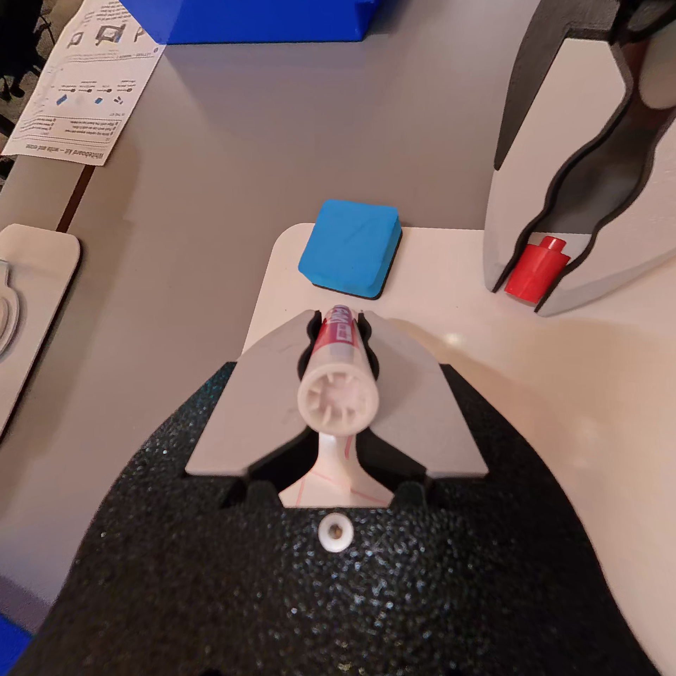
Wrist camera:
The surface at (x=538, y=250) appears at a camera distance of 5 in.
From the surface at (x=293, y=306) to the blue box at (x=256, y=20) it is 10 in.
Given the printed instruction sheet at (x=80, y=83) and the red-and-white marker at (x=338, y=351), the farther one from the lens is the printed instruction sheet.
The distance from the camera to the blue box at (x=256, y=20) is 10 in.
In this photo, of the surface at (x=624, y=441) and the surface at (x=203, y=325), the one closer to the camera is the surface at (x=624, y=441).
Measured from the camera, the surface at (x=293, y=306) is 8 in away.
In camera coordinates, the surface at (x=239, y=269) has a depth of 8 in.
